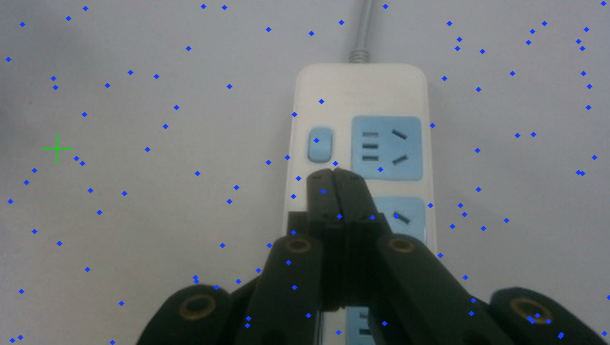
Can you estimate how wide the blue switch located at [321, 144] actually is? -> roughly 0.012 meters
